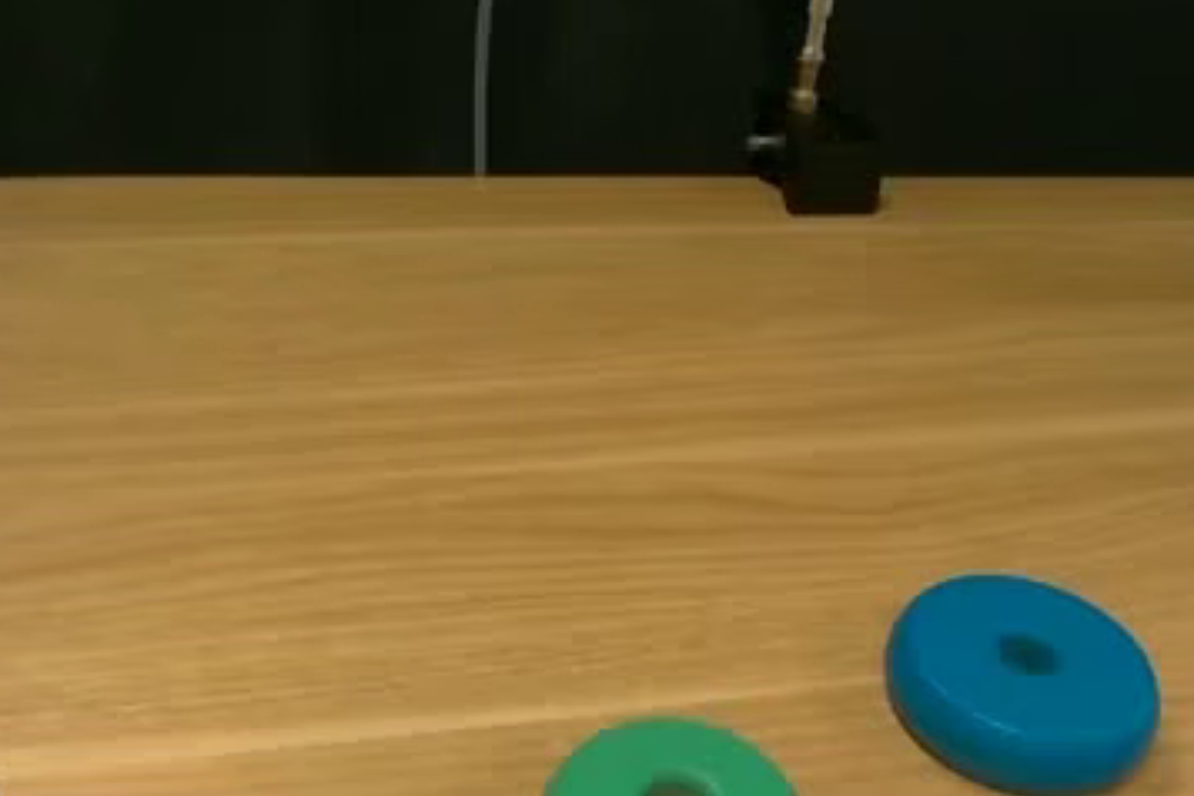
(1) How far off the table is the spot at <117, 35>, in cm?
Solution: Its height is 4.4 centimetres.
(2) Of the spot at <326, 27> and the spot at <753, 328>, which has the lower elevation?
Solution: The spot at <753, 328> is lower.
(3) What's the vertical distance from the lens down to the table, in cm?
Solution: It's 23.0 centimetres up.
